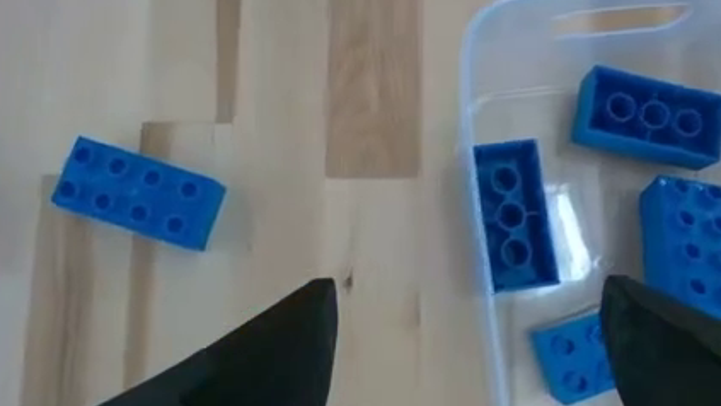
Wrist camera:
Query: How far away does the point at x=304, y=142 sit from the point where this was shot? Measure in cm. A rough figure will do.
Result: It's roughly 27 cm from the lens.
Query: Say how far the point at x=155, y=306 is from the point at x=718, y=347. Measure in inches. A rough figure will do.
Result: Somewhere around 9 in.
